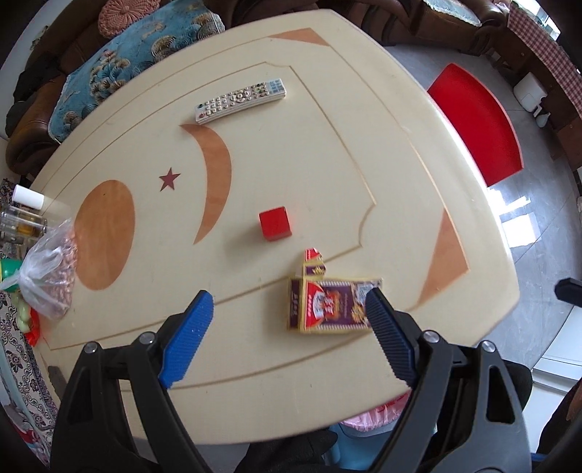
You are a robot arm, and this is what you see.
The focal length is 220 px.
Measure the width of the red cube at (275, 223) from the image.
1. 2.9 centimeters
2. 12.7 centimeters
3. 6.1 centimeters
1.
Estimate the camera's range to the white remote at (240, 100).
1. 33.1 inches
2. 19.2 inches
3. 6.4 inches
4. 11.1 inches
4.
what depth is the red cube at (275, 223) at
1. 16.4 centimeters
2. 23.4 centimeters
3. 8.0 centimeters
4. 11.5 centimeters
2.
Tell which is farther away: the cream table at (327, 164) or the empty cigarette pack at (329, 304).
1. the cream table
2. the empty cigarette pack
1.
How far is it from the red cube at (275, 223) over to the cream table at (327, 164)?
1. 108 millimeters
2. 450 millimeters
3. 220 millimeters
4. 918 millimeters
1.
